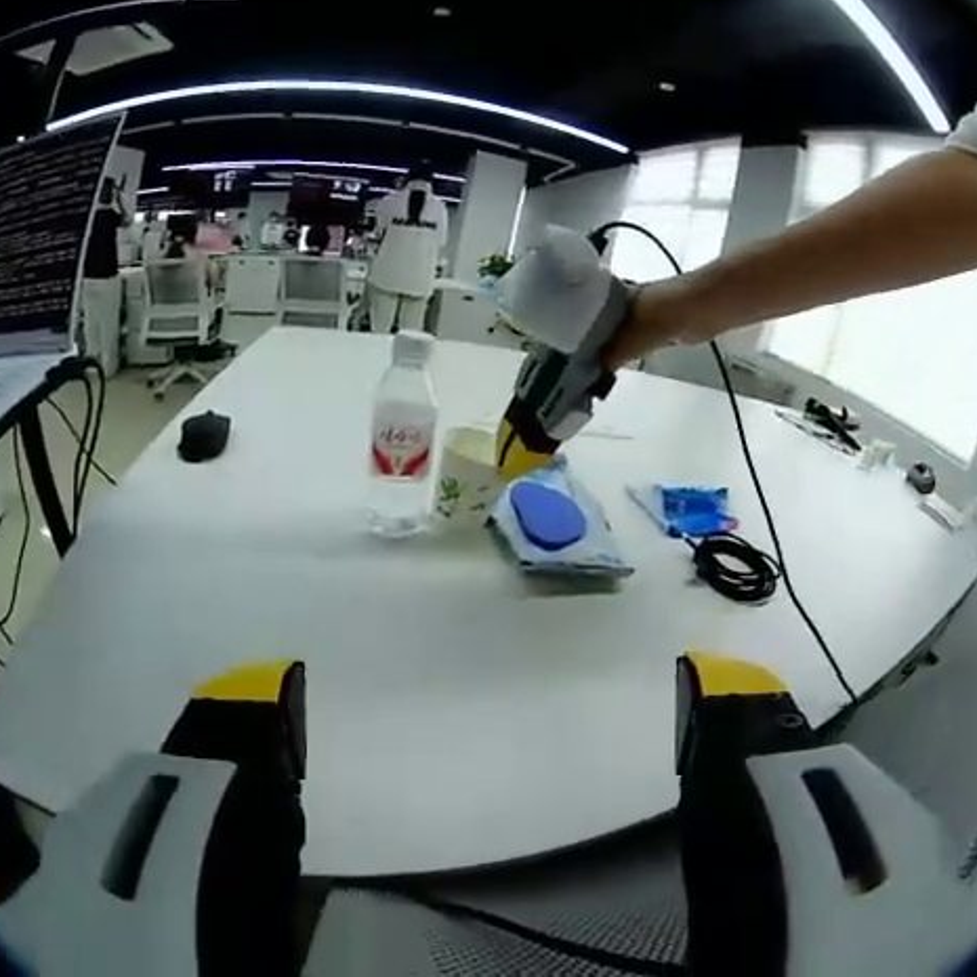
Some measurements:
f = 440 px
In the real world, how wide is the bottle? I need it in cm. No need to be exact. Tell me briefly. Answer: Roughly 5 centimetres.
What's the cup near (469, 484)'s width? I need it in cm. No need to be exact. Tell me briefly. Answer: 5 centimetres
